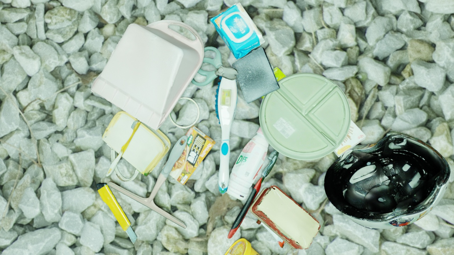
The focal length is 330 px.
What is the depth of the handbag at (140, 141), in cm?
88.6
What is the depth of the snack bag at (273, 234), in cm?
88.3
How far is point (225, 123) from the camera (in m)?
0.816
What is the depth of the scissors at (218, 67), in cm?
84.6
